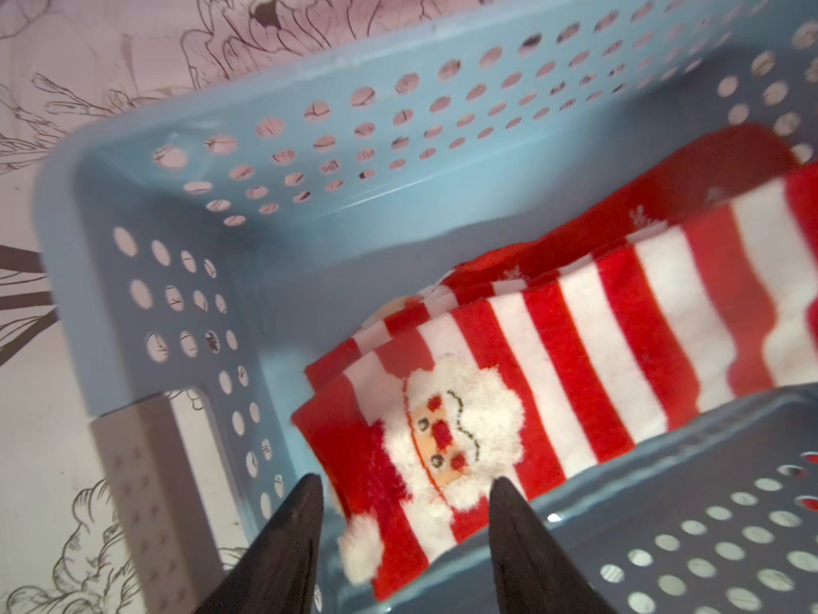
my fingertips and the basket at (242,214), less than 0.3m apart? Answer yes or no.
Yes.
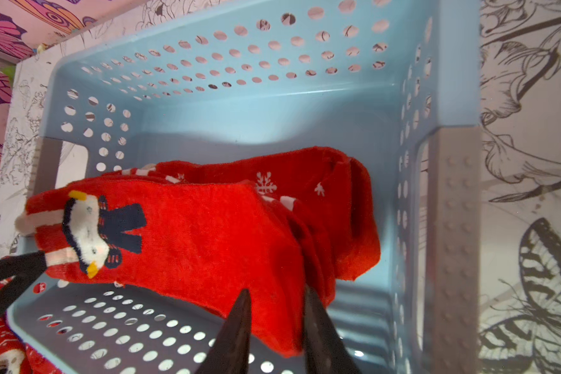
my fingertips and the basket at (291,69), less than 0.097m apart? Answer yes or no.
No.
